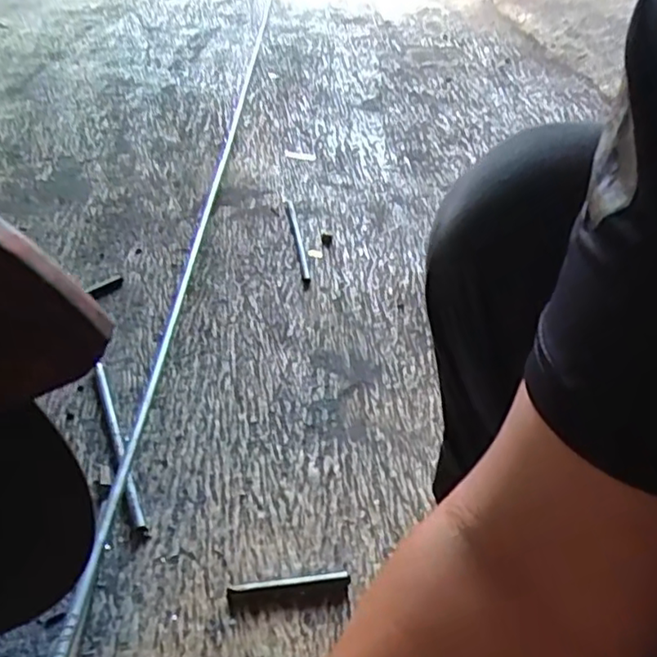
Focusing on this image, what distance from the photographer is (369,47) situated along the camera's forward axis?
1.874 m

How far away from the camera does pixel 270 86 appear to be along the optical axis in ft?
5.288

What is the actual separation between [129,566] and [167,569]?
1.38 inches

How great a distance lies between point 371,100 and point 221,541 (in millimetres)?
1231

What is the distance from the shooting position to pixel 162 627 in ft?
1.842

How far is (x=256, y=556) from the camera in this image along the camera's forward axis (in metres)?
0.619

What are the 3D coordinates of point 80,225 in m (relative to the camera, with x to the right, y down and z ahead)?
(-0.407, -0.168, 1.059)

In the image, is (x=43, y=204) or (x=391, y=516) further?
(x=43, y=204)

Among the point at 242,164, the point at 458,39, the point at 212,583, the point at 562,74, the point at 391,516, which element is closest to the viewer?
the point at 212,583

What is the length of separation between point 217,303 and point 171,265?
11.9cm

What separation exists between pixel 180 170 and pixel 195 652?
36.43 inches

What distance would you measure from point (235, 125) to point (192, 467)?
0.851m

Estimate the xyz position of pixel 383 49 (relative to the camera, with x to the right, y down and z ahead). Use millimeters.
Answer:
(161, -813, 1881)

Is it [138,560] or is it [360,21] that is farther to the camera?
[360,21]

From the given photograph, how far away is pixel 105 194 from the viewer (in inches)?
45.35

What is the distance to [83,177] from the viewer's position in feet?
3.930

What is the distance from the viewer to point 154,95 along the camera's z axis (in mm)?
1576

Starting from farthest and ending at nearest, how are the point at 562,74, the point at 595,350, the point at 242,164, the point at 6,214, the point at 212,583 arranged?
the point at 562,74, the point at 242,164, the point at 6,214, the point at 212,583, the point at 595,350

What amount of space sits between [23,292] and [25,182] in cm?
110.0

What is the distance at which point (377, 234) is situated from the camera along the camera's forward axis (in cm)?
108.2

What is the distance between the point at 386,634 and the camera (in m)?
0.268

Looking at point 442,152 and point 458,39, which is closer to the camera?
point 442,152

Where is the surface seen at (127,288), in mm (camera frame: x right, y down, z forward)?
(-289, -58, 929)
